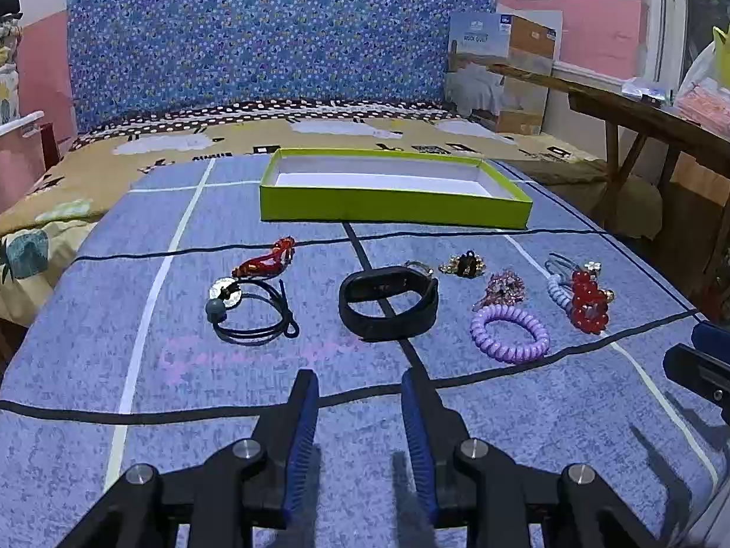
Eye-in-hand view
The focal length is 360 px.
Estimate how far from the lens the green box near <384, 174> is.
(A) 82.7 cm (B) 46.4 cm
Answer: (B) 46.4 cm
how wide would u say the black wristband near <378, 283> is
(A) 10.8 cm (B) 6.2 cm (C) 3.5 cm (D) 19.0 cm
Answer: (B) 6.2 cm
